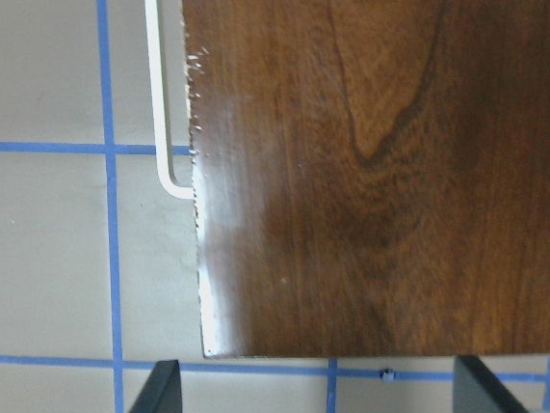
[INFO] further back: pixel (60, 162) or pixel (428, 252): Pixel (60, 162)
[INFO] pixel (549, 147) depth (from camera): 24.8 cm
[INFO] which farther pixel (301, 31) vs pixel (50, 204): Pixel (50, 204)
